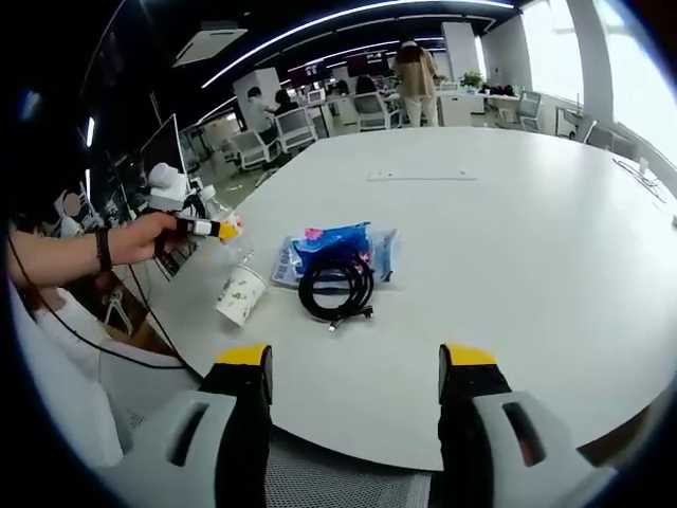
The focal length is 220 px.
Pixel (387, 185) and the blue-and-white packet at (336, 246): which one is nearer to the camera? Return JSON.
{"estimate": "blue-and-white packet at (336, 246)"}
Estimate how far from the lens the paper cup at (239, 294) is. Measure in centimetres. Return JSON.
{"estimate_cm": 29.7}
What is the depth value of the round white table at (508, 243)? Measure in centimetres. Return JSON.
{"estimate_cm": 30.1}
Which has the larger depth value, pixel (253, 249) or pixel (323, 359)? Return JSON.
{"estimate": "pixel (253, 249)"}
